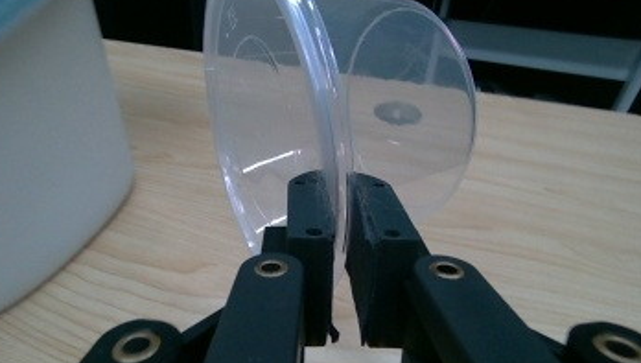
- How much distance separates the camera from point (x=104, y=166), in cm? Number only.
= 25.3
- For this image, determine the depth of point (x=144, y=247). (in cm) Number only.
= 25.2
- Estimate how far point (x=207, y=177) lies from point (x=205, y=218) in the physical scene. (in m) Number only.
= 0.049
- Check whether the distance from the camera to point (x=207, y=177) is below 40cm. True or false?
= True
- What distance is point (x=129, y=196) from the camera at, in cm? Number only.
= 29.3
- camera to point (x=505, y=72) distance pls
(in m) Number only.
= 1.870
